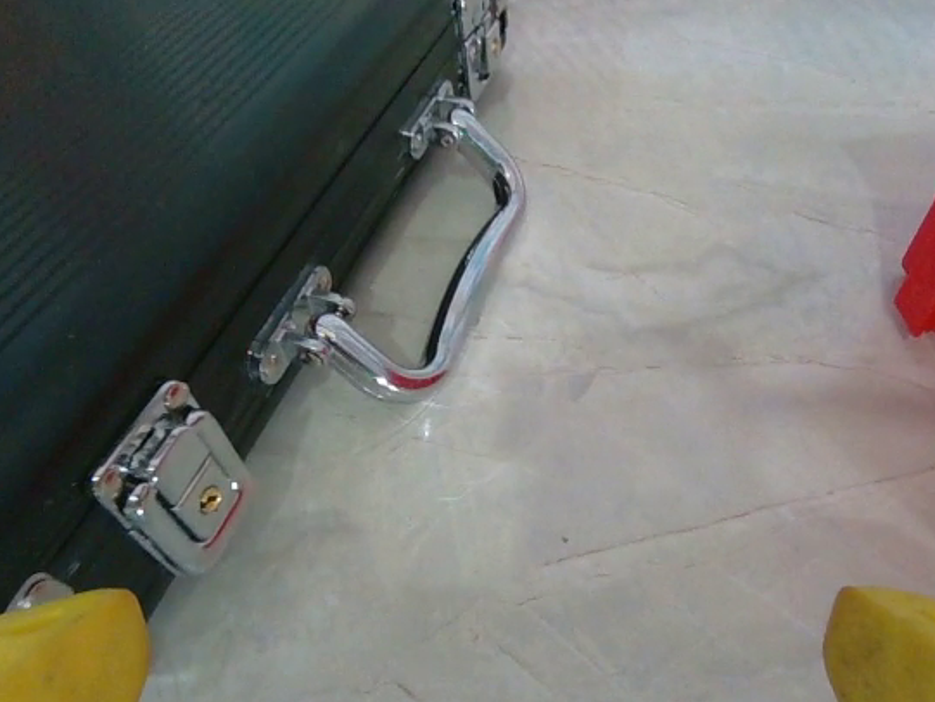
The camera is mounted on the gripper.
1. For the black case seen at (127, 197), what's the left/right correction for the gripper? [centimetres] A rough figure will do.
8 cm to the left
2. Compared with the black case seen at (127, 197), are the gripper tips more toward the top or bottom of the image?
bottom
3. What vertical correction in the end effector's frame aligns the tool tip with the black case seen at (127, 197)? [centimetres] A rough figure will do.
4 cm up
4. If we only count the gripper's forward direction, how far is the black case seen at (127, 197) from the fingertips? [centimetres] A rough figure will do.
8 cm
